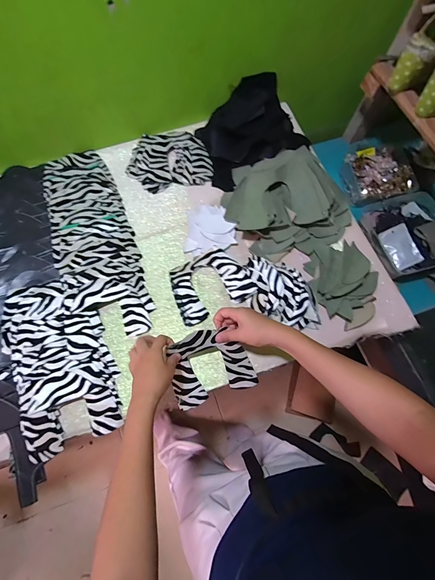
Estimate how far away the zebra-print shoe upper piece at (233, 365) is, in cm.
52.8
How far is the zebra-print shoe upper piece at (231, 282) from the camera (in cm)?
58.5
